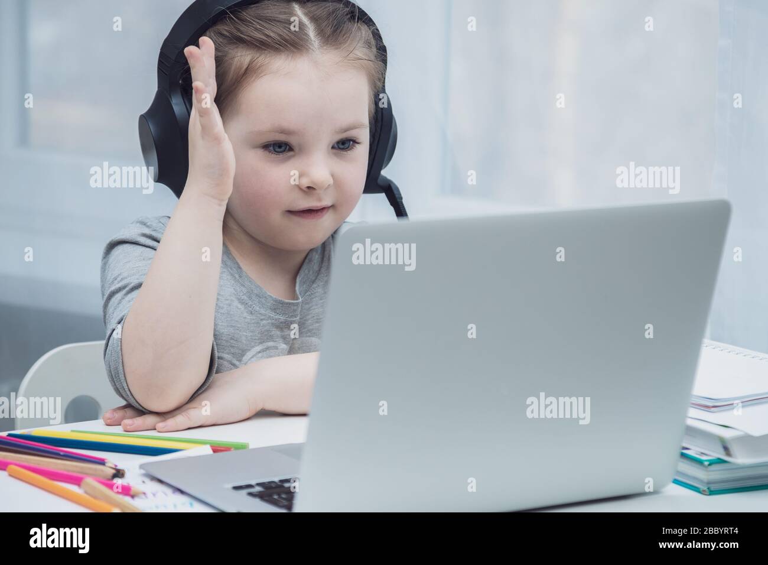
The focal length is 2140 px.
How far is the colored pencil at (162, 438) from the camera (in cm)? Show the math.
Edge pixels: (71, 431), (249, 446)
Actual size across the line of sight ≈ 16.0 cm
Apparent size = √((249 − 71)² + (446 − 431)²) = 179 px
Distance = focal length × actual size ÷ apparent size = 2140 × 16.0 ÷ 179 = 191.3 cm
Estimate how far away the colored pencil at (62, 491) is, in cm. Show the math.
Edge pixels: (6, 469), (111, 511)
Actual size across the line of sight ≈ 9.4 cm
Apparent size = √((111 − 6)² + (511 − 469)²) = 113 px
Distance = focal length × actual size ÷ apparent size = 2140 × 9.4 ÷ 113 = 178.0 cm
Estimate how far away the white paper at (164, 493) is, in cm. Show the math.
Edge pixels: (125, 464), (215, 511)
Actual size across the line of sight ≈ 8.3 cm
Apparent size = √((215 − 125)² + (511 − 464)²) = 102 px
Distance = focal length × actual size ÷ apparent size = 2140 × 8.3 ÷ 102 = 174.1 cm
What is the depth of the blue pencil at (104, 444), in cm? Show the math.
Edge pixels: (7, 436), (180, 451)
Actual size across the line of sight ≈ 15.4 cm
Apparent size = √((180 − 7)² + (451 − 436)²) = 174 px
Distance = focal length × actual size ÷ apparent size = 2140 × 15.4 ÷ 174 = 189.4 cm
